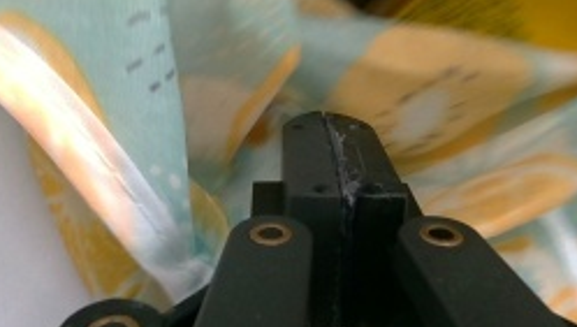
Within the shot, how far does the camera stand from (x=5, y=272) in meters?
0.106

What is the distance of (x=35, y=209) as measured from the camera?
0.112 meters

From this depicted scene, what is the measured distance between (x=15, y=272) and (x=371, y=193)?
0.259 ft

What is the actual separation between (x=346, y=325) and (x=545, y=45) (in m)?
0.073

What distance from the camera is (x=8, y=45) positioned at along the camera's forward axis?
7.5 centimetres

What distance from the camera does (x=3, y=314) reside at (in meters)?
0.103

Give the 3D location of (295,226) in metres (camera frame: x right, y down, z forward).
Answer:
(0.001, 0.009, 0.075)

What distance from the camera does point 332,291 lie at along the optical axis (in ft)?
0.272

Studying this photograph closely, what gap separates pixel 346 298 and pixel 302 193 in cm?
1.9

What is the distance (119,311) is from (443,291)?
40 mm

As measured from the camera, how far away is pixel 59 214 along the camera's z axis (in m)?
0.110

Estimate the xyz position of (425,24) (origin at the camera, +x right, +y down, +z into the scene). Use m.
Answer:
(0.032, -0.032, 0.117)

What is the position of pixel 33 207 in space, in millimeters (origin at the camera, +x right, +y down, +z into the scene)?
(-58, 10, 112)

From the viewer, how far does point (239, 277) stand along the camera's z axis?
0.064m

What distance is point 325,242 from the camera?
0.266 feet

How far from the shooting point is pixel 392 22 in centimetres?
12.2
